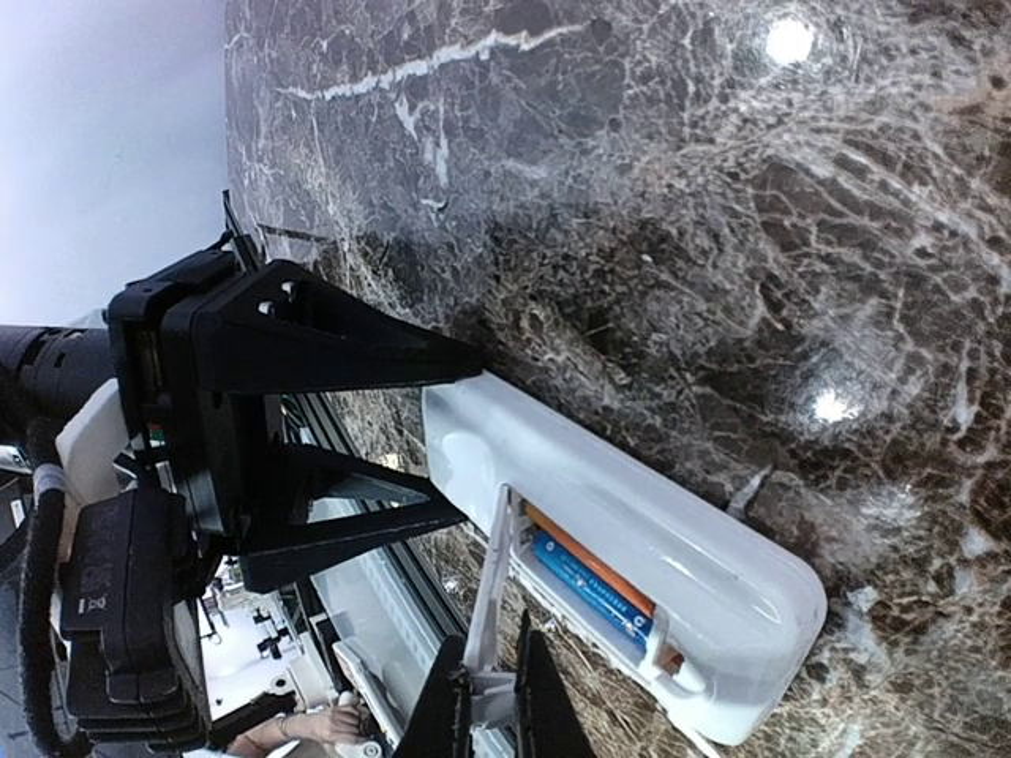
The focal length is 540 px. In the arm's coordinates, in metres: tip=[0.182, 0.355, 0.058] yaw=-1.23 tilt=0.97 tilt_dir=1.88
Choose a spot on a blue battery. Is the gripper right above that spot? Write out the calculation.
Blue battery: at (566, 567)
Going straight down, the gripper lands at: (604, 590)
Offset right in the picture ≈ -0.013 m
Offset up in the picture ≈ -0.003 m
Picture right, in the arm's axes = (cos(yaw), sin(yaw)) = (cos(-1.23), sin(-1.23)) = (0.334, -0.942)
Picture up, in the arm's axes = (-sin(yaw), cos(yaw)) = (0.942, 0.334)
Move = offset right × picture right + offset up × picture up = -0.013 × (0.334, -0.942) + (-0.003) × (0.942, 0.334) = (-0.007, 0.011) m
Goal = tip + move = (0.182, 0.355) + (-0.007, 0.011) = (0.175, 0.366) m
Distance to move = √((-0.007)² + 0.011²) = 0.013 m
Lined up (within 0.02 m)? 0.013 < 0.02, so yes
